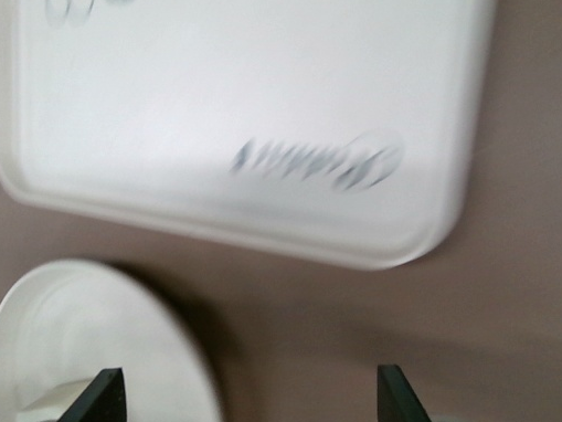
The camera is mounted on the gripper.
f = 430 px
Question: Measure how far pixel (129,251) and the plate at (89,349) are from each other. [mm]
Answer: approximately 78 mm

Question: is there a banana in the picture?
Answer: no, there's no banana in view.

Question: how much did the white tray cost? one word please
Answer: unknown

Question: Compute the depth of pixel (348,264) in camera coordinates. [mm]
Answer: approximately 222 mm

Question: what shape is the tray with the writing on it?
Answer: it's a rectangle with rounded corners.

